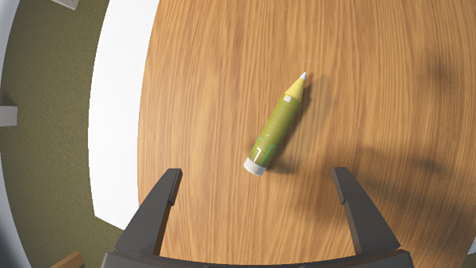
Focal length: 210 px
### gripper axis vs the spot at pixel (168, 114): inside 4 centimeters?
no

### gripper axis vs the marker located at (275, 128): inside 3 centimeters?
yes

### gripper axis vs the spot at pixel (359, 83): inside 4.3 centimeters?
no

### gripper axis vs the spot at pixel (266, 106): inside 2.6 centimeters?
yes

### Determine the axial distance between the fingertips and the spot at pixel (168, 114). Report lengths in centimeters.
7 centimeters

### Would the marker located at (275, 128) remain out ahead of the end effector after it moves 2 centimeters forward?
yes

